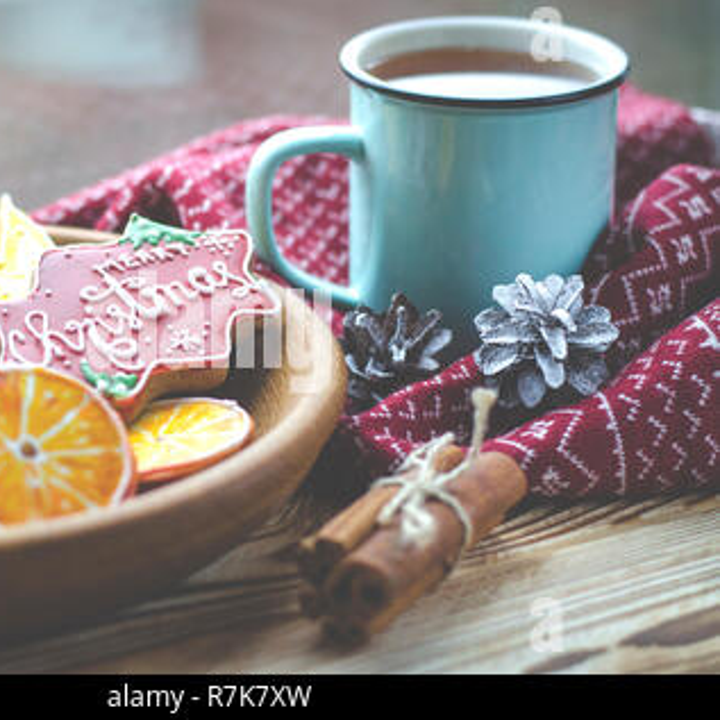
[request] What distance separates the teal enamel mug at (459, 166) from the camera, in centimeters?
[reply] approximately 52.8 cm
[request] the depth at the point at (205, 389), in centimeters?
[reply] approximately 50.4 cm
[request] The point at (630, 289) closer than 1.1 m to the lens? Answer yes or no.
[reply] yes
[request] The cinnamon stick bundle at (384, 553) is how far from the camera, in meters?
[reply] approximately 0.442 m
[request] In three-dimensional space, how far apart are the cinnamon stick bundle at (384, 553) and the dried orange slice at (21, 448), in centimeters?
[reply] approximately 9.5 cm
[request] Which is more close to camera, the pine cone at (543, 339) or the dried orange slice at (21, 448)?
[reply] the dried orange slice
